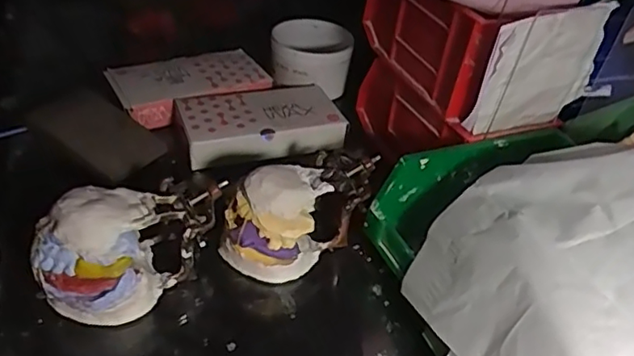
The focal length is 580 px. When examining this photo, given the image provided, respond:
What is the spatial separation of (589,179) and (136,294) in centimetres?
29.3

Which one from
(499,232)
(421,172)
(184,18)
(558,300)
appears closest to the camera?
(558,300)

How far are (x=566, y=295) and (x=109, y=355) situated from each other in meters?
0.277

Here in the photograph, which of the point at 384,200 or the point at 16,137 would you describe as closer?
the point at 384,200

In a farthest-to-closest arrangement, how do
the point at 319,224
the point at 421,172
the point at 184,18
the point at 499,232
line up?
the point at 184,18 > the point at 319,224 > the point at 421,172 > the point at 499,232

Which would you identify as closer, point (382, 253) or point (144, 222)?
point (144, 222)

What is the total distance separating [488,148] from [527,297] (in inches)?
6.28

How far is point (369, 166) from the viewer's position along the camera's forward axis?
0.444 m

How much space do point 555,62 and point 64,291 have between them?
0.375 meters

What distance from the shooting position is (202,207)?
40.5 cm

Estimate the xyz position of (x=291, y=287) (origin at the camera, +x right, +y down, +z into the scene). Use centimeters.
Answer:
(-2.0, 8.3, 43.4)

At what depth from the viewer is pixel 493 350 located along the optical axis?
0.313 metres

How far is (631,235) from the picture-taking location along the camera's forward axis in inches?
12.40

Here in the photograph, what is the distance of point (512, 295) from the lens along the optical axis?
1.036 feet

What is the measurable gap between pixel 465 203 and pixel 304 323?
0.151 metres

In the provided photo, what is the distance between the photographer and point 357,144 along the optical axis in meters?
0.564

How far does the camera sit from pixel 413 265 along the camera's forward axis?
39.5 centimetres

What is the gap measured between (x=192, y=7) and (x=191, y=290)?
18.05 inches

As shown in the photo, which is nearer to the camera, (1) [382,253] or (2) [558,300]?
(2) [558,300]

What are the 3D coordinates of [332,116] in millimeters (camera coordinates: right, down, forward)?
(15, -59, 552)

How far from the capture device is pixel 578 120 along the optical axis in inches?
18.97

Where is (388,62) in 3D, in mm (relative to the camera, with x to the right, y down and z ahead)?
(64, -105, 523)

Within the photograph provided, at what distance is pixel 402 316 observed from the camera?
1.359 ft
